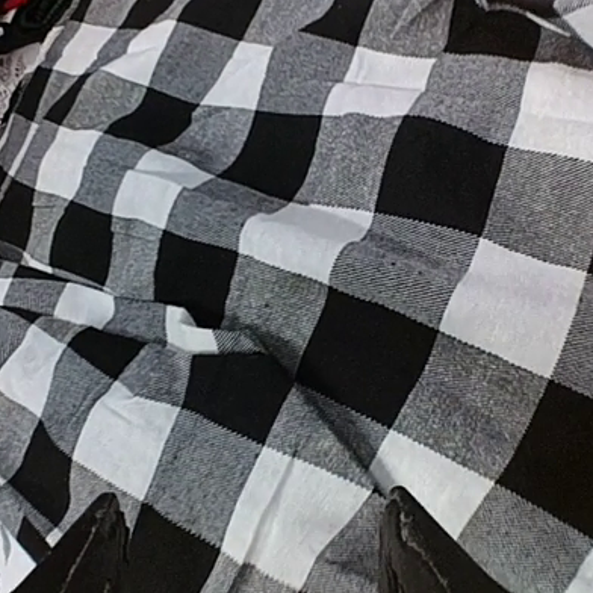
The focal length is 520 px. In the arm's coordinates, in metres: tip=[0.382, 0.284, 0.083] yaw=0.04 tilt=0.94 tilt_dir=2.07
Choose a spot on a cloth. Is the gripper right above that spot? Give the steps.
Cloth: at (327, 227)
Where the gripper would land: (363, 483)
Offset right in the image ≈ -0.007 m
Offset up in the image ≈ 0.088 m
Image right, in the arm's axes = (cos(yaw), sin(yaw)) = (cos(0.04), sin(0.04)) = (0.999, 0.040)
Image up, in the arm's axes = (-sin(yaw), cos(yaw)) = (-0.040, 0.999)
Move = offset right × image right + offset up × image up = -0.007 × (0.999, 0.040) + 0.088 × (-0.040, 0.999) = (-0.011, 0.088) m
Goal = tip + move = (0.382, 0.284) + (-0.011, 0.088) = (0.371, 0.372) m
Distance to move = √((-0.011)² + 0.088²) = 0.089 m
Lined up (within 0.02 m)? 0.089 ≥ 0.02, so no
